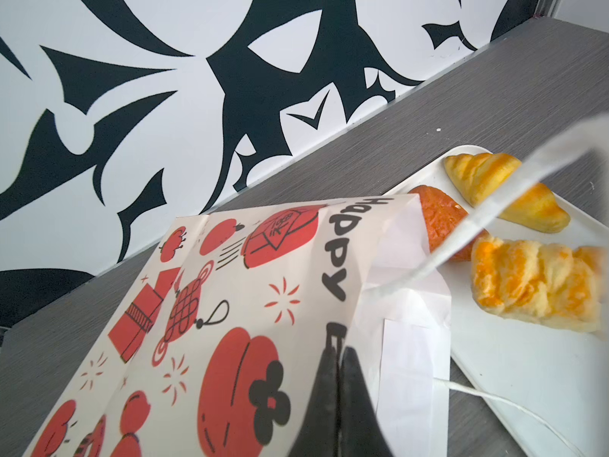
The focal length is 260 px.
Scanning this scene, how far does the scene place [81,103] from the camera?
32.3 cm

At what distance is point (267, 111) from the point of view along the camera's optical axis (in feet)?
1.351

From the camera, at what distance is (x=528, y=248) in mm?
186

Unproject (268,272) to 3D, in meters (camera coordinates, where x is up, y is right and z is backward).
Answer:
(-0.020, -0.017, -0.133)

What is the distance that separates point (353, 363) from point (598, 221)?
356mm

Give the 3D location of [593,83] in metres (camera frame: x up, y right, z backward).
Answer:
(0.220, 0.472, -0.347)

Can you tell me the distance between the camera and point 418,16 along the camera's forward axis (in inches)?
16.05

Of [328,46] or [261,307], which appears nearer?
[261,307]

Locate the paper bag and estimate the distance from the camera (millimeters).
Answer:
[239,316], 133 millimeters

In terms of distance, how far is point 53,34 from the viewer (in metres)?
0.280

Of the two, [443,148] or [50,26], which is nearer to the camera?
[50,26]

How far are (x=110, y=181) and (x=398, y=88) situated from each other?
1.660 ft

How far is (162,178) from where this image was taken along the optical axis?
1.365ft

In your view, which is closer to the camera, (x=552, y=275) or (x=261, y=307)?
(x=261, y=307)

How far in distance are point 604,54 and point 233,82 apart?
0.634m

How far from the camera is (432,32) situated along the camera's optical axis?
0.434 metres

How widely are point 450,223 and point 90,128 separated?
44.2cm

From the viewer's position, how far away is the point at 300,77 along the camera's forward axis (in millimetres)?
399
